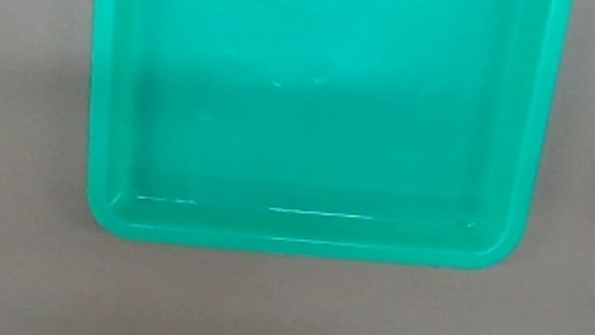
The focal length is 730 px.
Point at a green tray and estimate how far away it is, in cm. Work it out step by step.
Location: (328, 66)
Opposite edges: (91, 53), (550, 95)
Size in pixels = √((550 - 91)² + (95 - 53)²) = 461 px
Physical size ≈ 33.1 cm
Distance = focal length · physical size / size in pixels = 730 · 33.1 / 461 = 52.4 cm
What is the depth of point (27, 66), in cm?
54.7
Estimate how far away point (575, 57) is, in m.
0.54
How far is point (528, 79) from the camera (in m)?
0.53
